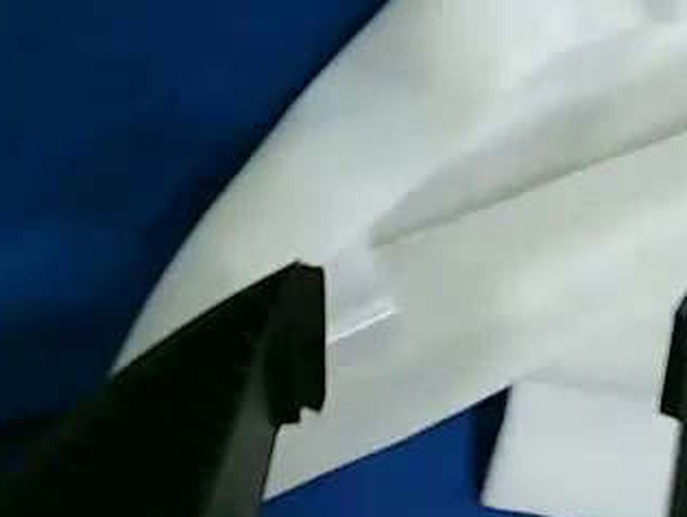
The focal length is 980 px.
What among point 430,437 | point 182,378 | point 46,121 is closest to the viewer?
point 182,378

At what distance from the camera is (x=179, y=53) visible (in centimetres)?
15.4

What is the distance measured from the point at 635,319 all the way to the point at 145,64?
10.2 cm

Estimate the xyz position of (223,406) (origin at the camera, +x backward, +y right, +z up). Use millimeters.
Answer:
(-108, -13, -16)

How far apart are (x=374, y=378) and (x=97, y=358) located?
45 mm

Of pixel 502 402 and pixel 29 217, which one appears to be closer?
pixel 29 217

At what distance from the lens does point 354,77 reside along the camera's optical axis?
15.7 cm

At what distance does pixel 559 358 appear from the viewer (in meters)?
0.184

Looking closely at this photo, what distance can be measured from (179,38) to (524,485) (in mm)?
107

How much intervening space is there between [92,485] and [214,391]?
0.061 feet

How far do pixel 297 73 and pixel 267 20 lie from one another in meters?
0.011

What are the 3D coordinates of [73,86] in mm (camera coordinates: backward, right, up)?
(-151, -42, 27)

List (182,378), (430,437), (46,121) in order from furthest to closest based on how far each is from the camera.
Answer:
(430,437), (46,121), (182,378)

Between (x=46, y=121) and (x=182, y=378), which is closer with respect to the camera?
(x=182, y=378)

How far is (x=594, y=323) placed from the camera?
0.593 feet

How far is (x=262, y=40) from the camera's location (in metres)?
0.157

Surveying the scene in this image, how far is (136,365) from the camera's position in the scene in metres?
0.111

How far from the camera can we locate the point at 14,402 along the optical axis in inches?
6.40

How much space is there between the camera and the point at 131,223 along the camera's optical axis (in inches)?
6.37

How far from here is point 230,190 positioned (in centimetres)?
15.4

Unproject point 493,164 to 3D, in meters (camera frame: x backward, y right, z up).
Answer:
(-0.184, 0.028, 0.018)

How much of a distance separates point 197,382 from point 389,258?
62 mm

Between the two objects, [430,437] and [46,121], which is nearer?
[46,121]
